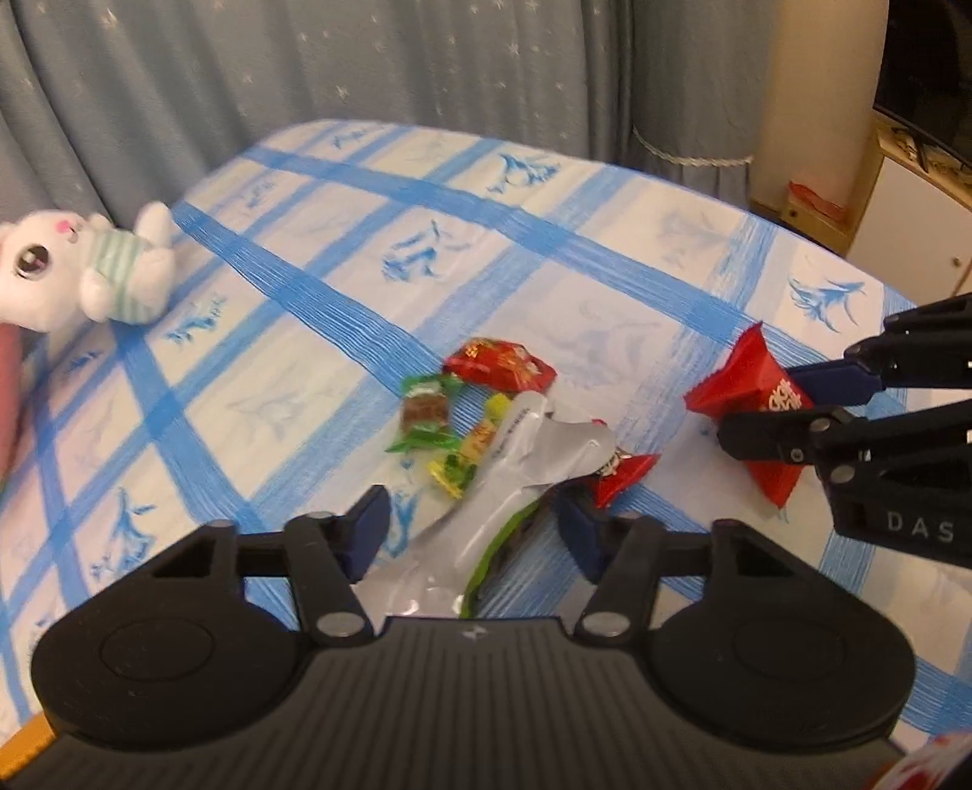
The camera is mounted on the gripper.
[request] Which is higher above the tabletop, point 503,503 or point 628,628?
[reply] It's point 628,628.
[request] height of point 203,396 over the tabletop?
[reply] Its height is 0.0cm.
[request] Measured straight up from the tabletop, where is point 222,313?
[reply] It's 0.0cm up.
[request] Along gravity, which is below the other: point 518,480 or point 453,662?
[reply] Point 518,480 is lower.
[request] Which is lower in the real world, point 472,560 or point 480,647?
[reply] It's point 472,560.
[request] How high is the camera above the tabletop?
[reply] It's 17.1cm up.
